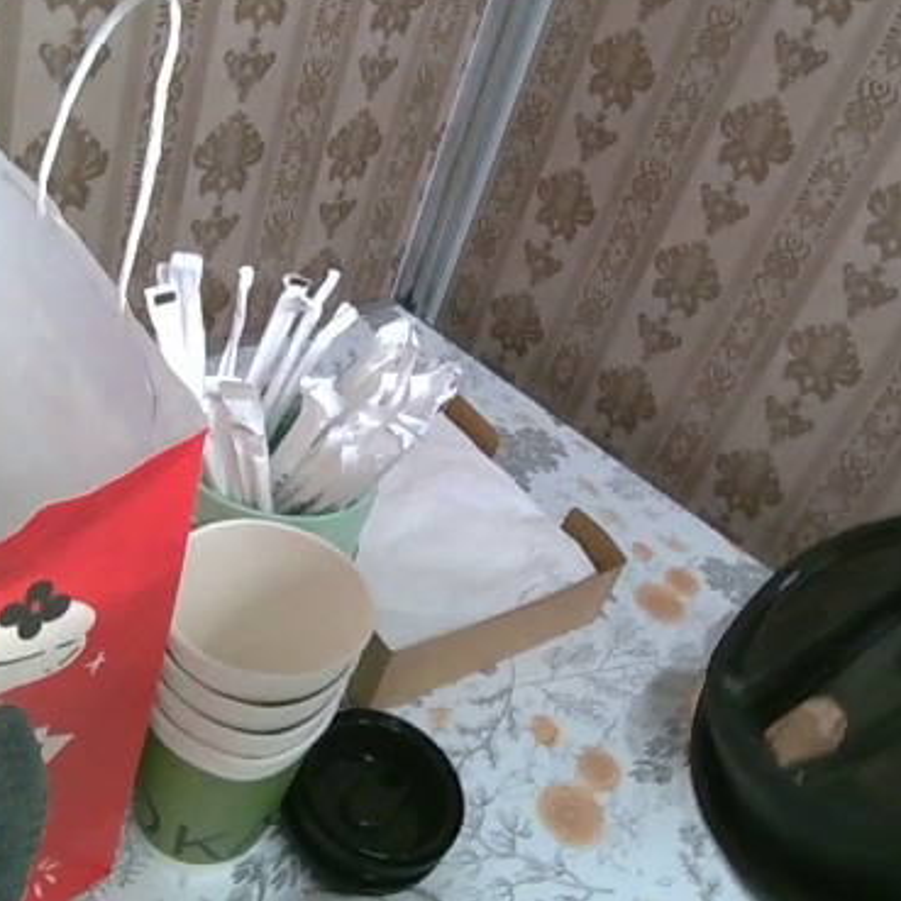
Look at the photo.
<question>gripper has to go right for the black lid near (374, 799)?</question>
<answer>no</answer>
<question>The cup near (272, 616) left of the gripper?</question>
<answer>yes</answer>
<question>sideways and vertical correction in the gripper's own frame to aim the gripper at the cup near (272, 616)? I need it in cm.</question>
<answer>left 10.0 cm and down 20.8 cm</answer>
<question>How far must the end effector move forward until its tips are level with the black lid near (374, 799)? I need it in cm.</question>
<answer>27.4 cm</answer>
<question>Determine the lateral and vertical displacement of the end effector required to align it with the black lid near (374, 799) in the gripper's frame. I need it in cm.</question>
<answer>left 5.9 cm and down 32.1 cm</answer>
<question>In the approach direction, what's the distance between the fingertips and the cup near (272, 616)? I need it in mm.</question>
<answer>277 mm</answer>
